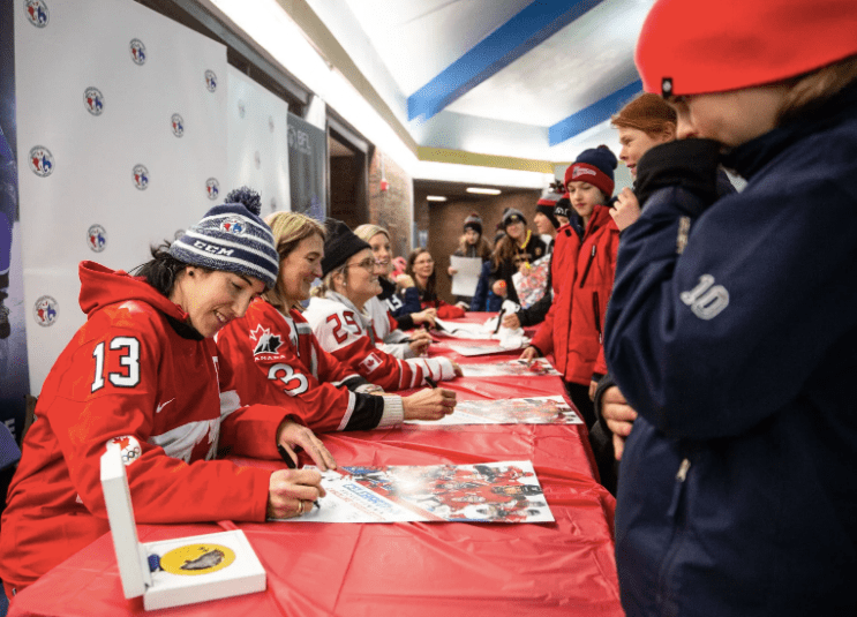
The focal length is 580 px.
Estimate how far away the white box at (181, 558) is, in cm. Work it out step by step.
Edge pixels: (108, 444), (265, 588)
Actual size ~ 27.7 cm
Size in pixels = sqrt((265 - 108)**2 + (588 - 444)**2) = 213 px
Distance = focal length * actual size / size in pixels = 580 * 27.7 / 213 = 75.4 cm
